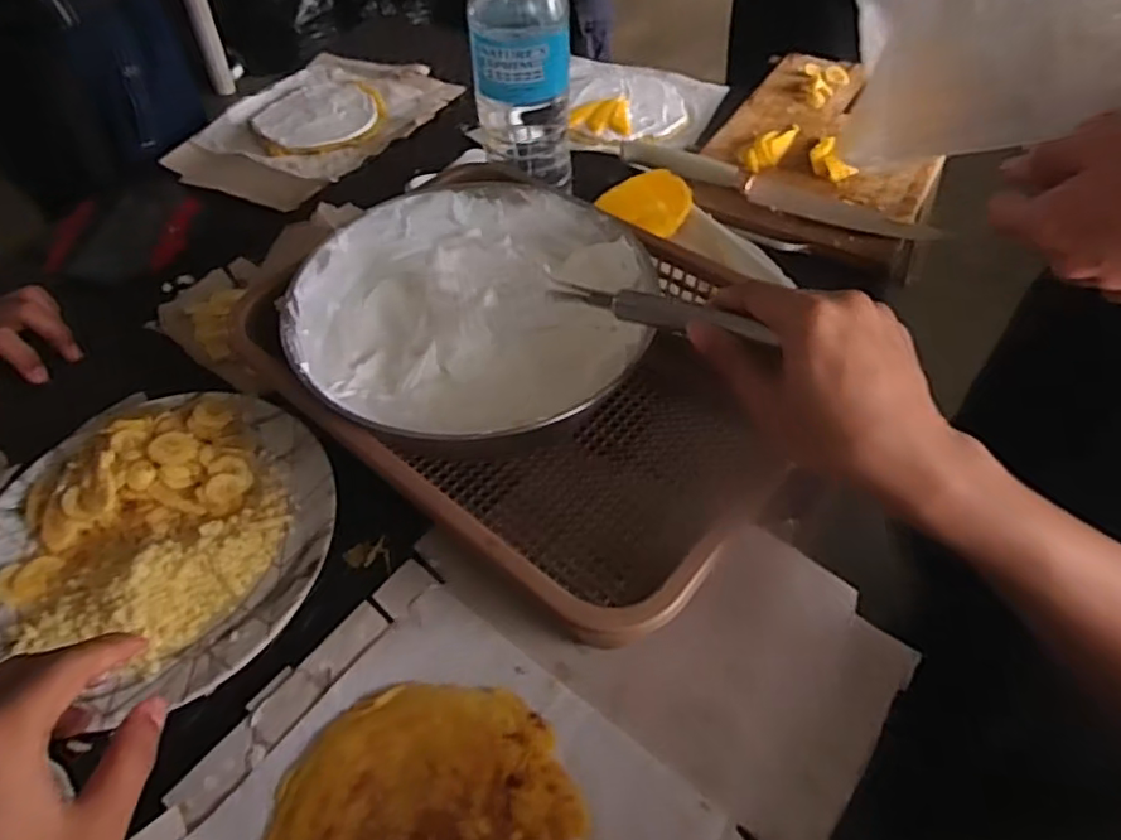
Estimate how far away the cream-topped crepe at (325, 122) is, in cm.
86.1
